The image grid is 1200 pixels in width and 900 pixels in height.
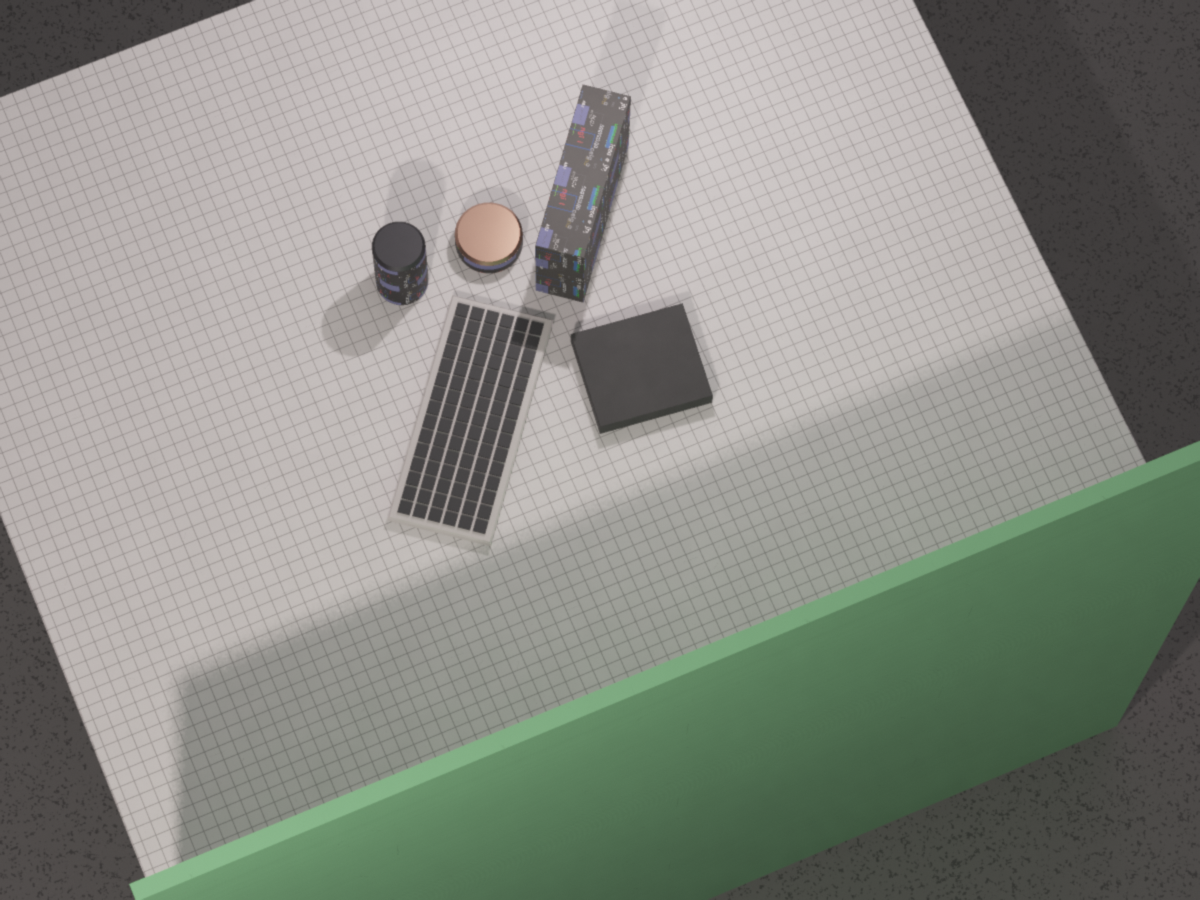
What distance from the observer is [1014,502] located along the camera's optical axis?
4619 millimetres

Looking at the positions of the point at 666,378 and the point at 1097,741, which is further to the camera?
the point at 1097,741

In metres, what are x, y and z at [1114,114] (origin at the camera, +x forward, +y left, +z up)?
(5.633, -0.768, 0.501)

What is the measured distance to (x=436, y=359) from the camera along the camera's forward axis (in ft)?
15.275

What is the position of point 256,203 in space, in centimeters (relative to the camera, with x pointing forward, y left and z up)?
(473.5, 43.1, 30.9)

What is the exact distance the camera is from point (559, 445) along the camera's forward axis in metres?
4.636

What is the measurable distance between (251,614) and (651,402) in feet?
1.813

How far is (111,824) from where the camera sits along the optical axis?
5266 millimetres

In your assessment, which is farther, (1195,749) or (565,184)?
(1195,749)

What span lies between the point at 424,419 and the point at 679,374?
12.53 inches

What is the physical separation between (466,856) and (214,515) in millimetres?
553

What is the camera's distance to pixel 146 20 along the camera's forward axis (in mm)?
5665

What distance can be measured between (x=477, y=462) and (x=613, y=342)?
226 millimetres

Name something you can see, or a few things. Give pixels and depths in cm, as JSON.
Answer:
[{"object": "can", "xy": [400, 263], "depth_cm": 458.0}]

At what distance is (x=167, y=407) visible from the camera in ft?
15.244

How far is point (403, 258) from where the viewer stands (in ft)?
15.035

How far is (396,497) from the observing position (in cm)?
459.7

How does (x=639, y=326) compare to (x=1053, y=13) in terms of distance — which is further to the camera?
(x=1053, y=13)
